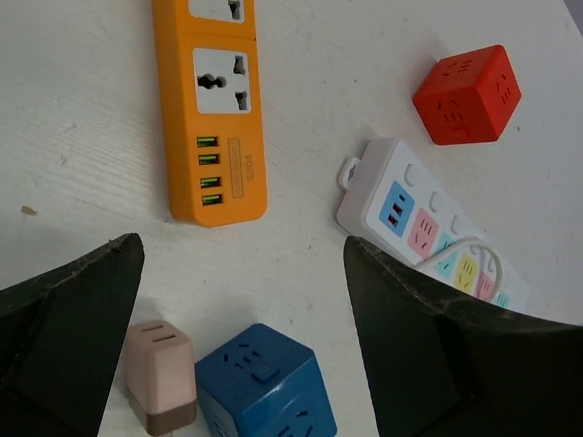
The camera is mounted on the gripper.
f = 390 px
Prompt: If the plug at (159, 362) were pushed sideways toward the image's nearest edge, would it go right or left?
Response: Left

Prompt: To centre the plug, which direction would be productive to pan, left or right?
Response: Left

